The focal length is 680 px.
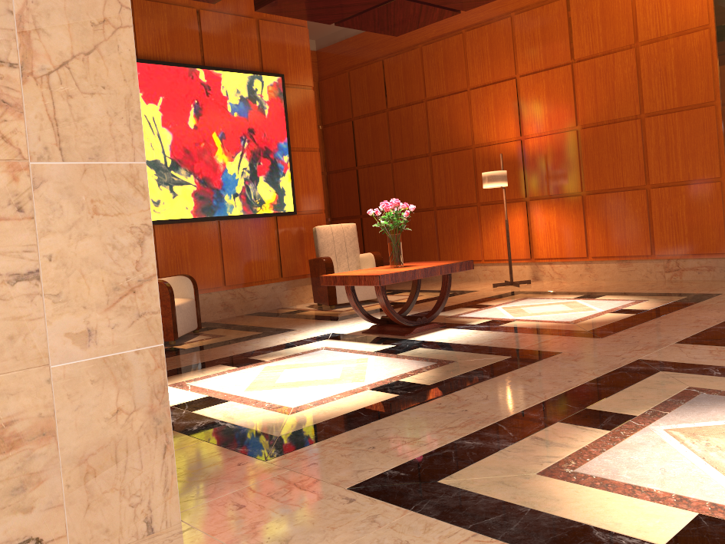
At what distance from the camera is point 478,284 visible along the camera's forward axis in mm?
9094

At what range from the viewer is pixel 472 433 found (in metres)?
2.92

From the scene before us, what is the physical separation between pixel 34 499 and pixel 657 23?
298 inches

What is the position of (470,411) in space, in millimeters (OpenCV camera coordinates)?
(513, 661, 3251)

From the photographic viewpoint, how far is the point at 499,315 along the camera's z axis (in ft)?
20.2

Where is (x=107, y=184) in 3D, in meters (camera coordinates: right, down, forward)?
(-0.80, -0.27, 2.13)

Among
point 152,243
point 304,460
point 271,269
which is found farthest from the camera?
point 271,269

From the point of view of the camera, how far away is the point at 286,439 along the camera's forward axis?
3091 millimetres

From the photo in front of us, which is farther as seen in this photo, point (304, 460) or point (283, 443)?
point (283, 443)

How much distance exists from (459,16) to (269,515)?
27.6 feet

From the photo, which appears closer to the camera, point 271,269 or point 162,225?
point 162,225

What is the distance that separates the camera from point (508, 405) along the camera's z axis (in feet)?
10.8

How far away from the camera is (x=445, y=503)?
2.24 metres

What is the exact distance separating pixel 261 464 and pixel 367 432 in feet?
1.72

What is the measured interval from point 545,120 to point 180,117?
4438 millimetres

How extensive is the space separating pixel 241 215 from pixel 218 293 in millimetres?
928

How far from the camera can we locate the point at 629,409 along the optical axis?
10.0 feet

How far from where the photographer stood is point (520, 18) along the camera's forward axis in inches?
337

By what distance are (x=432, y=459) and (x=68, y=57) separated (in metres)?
1.90

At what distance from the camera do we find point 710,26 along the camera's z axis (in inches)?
274

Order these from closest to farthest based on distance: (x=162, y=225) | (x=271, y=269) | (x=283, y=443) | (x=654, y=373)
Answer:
(x=283, y=443) < (x=654, y=373) < (x=162, y=225) < (x=271, y=269)

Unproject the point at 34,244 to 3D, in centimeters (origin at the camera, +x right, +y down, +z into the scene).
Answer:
(-95, -8, 198)

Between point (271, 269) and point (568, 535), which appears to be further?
point (271, 269)
